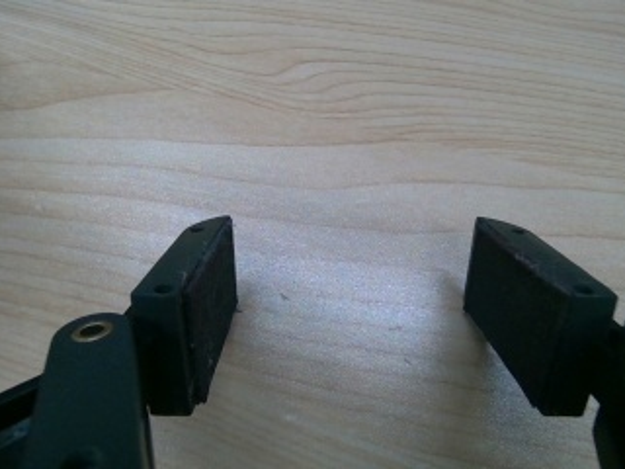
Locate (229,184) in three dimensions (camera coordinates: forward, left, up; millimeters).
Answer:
(127, 25, 15)

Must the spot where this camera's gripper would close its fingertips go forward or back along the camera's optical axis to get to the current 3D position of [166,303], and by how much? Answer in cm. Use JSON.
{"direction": "back", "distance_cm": 4.7}

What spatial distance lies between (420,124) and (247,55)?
0.068m

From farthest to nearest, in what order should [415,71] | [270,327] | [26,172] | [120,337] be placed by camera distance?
1. [415,71]
2. [26,172]
3. [270,327]
4. [120,337]

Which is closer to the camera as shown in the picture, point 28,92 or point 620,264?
point 620,264

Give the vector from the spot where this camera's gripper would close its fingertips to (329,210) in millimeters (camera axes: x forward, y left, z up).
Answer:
(10, 5, 13)

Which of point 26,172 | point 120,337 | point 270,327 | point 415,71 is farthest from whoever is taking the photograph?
point 415,71

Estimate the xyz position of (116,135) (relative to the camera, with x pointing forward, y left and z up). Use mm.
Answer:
(136, 63, 32)

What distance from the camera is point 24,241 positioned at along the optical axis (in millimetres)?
118

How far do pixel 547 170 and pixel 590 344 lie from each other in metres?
0.079

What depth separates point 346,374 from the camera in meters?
0.101

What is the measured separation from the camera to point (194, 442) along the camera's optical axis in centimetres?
9.4

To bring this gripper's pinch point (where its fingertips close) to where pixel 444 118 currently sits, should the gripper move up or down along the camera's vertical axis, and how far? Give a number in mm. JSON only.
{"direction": "up", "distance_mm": 45}

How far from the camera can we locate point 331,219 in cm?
12.1

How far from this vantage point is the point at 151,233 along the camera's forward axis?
0.119 meters

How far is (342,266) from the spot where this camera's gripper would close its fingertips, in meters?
0.004

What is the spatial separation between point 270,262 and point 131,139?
63mm

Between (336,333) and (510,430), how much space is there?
45 millimetres

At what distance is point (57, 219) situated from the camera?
121 mm

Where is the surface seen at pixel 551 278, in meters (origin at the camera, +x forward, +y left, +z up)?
(0.069, -0.039, -0.007)

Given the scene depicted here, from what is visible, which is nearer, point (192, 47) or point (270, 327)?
point (270, 327)

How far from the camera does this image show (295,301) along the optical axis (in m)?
0.110

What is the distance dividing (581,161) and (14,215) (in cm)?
17.1

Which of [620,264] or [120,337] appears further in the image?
[620,264]

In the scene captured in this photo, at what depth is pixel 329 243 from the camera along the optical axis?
0.385 feet

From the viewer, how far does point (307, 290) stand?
11.1 centimetres

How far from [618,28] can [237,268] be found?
17.0cm
